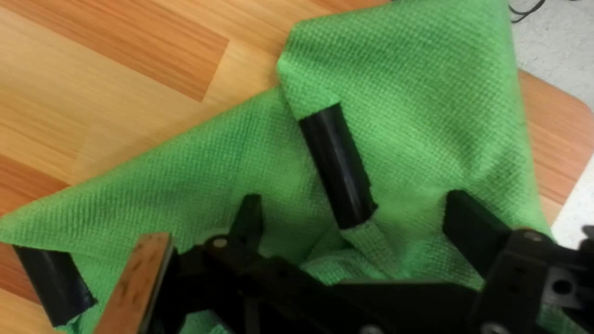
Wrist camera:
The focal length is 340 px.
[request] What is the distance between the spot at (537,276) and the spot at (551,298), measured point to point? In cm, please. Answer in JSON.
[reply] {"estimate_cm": 3.9}
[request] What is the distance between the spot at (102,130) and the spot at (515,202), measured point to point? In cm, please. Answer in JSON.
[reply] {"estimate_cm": 18.6}
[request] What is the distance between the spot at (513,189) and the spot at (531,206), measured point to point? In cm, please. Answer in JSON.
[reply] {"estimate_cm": 1.1}
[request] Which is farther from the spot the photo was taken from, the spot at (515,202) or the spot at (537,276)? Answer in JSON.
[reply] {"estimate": "spot at (515,202)"}
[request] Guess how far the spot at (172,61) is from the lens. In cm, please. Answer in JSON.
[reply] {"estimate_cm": 15.4}
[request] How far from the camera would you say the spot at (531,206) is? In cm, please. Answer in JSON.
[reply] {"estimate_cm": 14.4}
